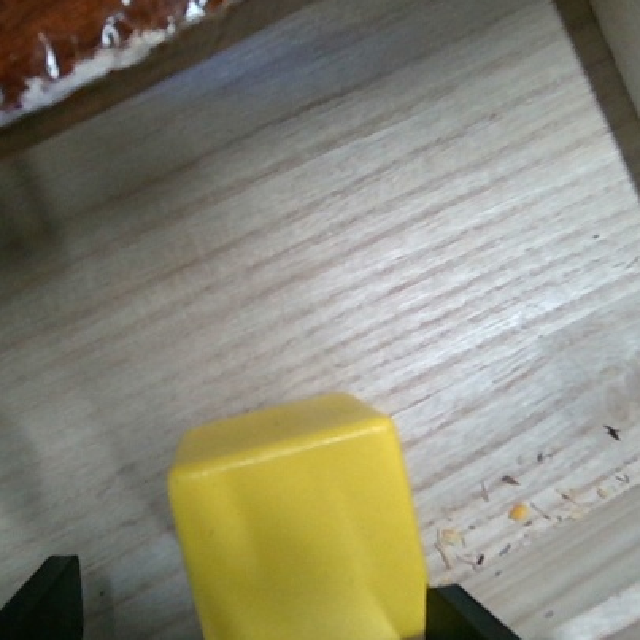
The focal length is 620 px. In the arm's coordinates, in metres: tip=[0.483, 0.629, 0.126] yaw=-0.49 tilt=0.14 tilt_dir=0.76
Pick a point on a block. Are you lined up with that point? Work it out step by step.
Block: at (291, 547)
Spot straight below the gripper: (267, 575)
Offset right in the picture ~ 0.006 m
Offset up in the picture ~ 0.019 m
Picture right, in the arm's axes = (cos(yaw), sin(yaw)) = (cos(-0.49), sin(-0.49)) = (0.882, -0.471)
Picture up, in the arm's axes = (-sin(yaw), cos(yaw)) = (0.471, 0.882)
Move = offset right * picture right + offset up * picture up = 0.006 * (0.882, -0.471) + 0.019 * (0.471, 0.882) = (0.014, 0.014) m
Target = tip + move = (0.483, 0.629) + (0.014, 0.014) = (0.497, 0.643) m
Distance to move = sqrt(0.014**2 + 0.014**2) = 0.01980 m
Lined up (within 0.02 m)? 0.01980 < 0.02, so yes
